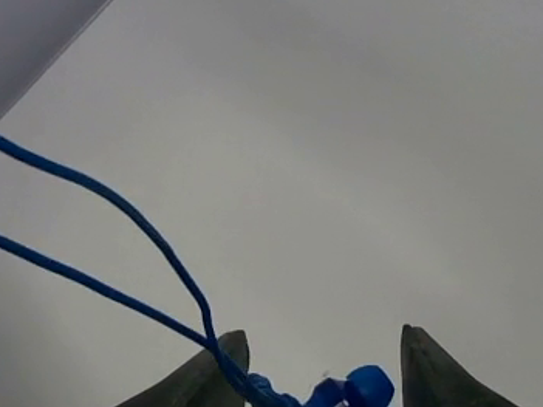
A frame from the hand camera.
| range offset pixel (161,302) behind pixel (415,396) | 28.8 centimetres |
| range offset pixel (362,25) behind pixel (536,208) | 12.6 centimetres |
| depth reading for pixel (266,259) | 38.2 centimetres |
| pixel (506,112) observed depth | 34.8 centimetres |
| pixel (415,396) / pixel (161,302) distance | 30.6 centimetres |
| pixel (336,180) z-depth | 38.4 centimetres |
